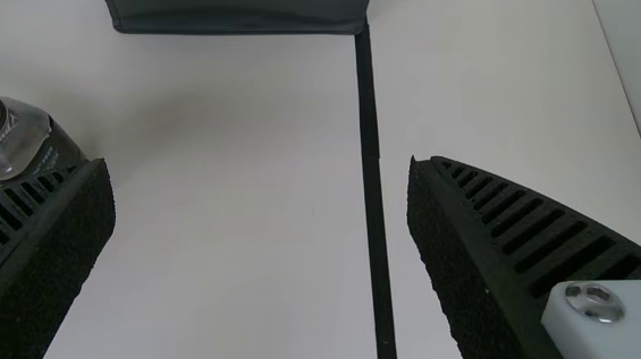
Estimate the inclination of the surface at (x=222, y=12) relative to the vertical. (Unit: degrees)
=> 3
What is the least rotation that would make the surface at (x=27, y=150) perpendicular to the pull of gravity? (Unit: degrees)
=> 72
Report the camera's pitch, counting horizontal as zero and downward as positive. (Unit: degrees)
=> 69
